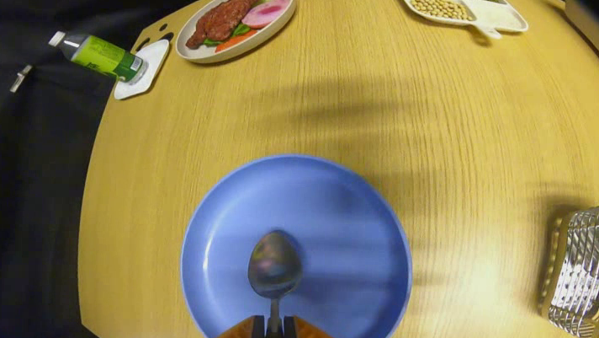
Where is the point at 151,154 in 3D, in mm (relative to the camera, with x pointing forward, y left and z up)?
(355, 210, 31)

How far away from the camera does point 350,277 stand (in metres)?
0.20

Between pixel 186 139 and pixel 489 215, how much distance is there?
342 mm

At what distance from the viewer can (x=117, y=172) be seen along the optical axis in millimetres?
383

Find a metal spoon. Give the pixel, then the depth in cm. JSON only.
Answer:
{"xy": [275, 265], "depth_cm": 20.5}

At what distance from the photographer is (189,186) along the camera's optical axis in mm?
304

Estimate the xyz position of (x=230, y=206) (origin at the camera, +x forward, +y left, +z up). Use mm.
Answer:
(255, 65, -40)

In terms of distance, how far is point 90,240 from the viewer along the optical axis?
1.224ft

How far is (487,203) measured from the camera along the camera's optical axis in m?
0.18

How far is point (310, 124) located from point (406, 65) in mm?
125

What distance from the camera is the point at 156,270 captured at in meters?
0.28

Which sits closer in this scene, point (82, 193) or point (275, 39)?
point (275, 39)

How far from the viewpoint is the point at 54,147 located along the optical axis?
2.078 ft

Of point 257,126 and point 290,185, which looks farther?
point 257,126

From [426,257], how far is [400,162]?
9.0cm

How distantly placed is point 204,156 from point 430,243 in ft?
0.85

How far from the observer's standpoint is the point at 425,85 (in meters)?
0.23

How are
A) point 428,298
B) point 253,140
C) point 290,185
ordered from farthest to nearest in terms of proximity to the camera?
point 253,140 > point 290,185 > point 428,298

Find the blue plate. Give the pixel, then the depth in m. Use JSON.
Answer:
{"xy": [237, 238], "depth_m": 0.245}
